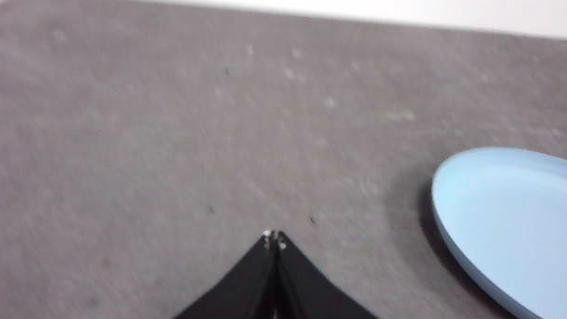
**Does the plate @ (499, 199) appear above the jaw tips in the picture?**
yes

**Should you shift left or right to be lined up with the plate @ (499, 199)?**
right

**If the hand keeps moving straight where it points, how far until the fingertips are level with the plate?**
20.6 centimetres

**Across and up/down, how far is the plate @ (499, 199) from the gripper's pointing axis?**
right by 18.6 centimetres, then down by 8.3 centimetres

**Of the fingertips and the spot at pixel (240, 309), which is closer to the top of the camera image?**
the fingertips

